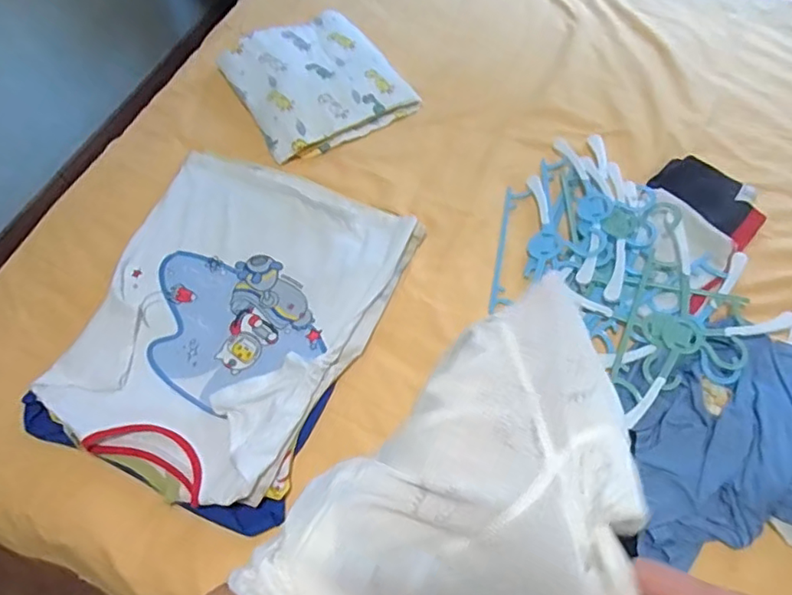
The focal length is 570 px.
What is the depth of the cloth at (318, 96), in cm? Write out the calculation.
Endpoints: (255, 122), (378, 47)
True size ≈ 26.6 cm
Size in pixels = √((378 − 255)² + (122 − 47)²) = 144 px
Distance from the camera = focal length × true size ÷ size in pixels = 570 × 26.6 ÷ 144 = 105.3 cm
